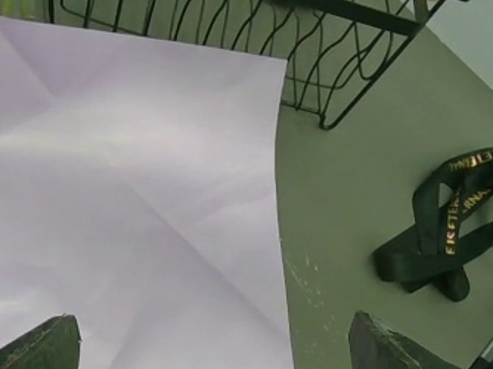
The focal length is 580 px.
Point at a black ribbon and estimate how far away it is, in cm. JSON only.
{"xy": [428, 253], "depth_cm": 55.9}
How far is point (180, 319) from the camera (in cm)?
45.5
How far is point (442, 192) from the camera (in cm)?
59.6
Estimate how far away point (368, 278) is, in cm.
52.9
